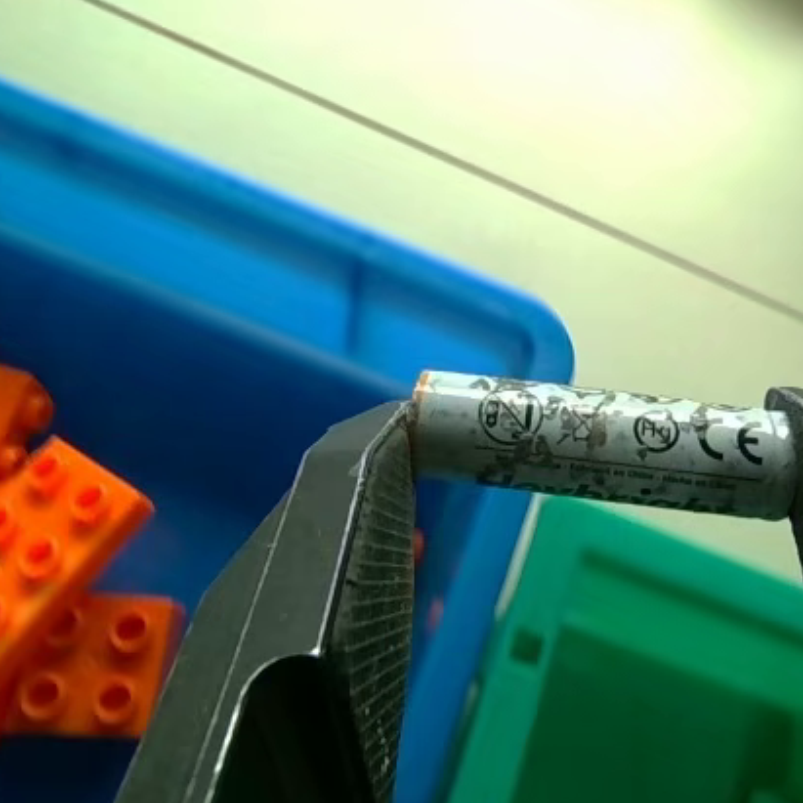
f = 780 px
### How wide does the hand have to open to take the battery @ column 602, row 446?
1.4 cm

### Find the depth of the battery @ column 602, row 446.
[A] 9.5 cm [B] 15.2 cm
A

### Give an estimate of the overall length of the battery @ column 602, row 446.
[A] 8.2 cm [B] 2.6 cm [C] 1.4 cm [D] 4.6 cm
D

